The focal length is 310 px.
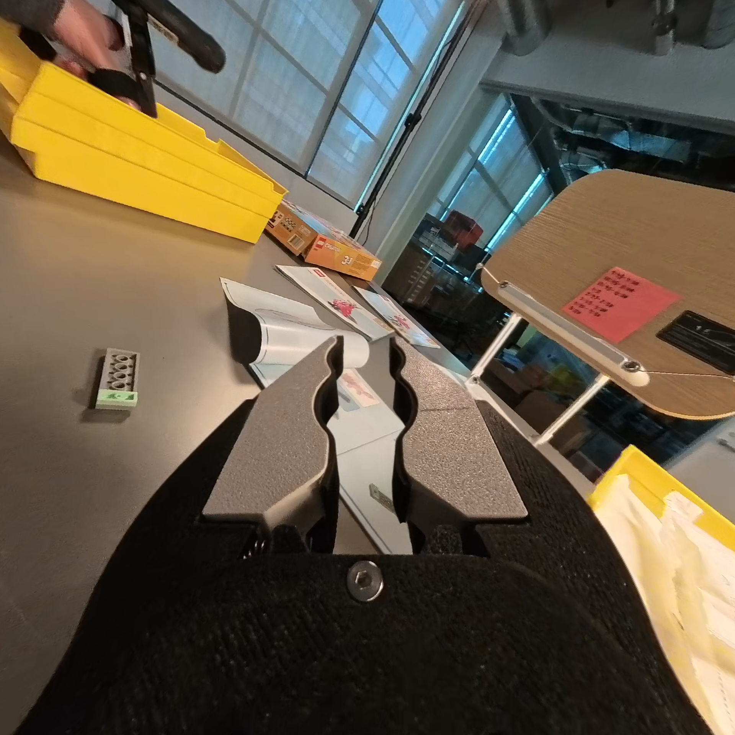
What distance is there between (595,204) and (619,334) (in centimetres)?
21.0

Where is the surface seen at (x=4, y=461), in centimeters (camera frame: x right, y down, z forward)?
(-14.3, 3.7, 12.2)

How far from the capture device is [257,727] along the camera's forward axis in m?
0.037

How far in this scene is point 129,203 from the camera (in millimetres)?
368

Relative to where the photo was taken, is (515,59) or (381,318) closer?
(381,318)

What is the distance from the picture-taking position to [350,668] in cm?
4.1

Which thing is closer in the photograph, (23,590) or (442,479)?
(442,479)

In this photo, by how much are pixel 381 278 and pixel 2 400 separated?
4067 millimetres

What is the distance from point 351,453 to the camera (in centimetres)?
23.6

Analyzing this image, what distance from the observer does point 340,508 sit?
19.1cm

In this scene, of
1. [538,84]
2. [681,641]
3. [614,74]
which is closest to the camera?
[681,641]

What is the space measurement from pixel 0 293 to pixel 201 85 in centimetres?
313.2

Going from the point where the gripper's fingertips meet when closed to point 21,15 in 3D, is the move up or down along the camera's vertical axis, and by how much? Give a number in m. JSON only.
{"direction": "up", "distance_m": 0.312}

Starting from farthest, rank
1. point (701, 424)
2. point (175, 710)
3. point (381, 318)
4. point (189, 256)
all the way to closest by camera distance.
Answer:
point (701, 424), point (381, 318), point (189, 256), point (175, 710)

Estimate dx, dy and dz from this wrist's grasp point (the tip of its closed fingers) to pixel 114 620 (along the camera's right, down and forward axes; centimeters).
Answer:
(-4.0, 5.4, -10.4)

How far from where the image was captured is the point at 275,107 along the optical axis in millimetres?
2633

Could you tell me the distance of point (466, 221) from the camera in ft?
13.259

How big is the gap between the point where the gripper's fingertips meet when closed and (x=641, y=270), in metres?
0.402

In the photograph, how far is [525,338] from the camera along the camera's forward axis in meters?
4.849

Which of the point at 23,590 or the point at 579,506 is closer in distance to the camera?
the point at 579,506

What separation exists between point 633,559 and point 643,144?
14.134 feet

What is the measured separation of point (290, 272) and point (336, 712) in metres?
0.514

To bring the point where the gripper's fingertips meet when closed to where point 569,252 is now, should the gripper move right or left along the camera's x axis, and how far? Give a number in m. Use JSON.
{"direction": "right", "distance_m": 0.279}

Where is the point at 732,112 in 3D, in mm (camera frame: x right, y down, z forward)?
(2262, -1580, 1909)

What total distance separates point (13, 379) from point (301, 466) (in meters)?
0.171

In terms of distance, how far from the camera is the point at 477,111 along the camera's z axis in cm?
321.8

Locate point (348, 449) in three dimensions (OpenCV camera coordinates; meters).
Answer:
(-0.015, 0.063, 0.237)
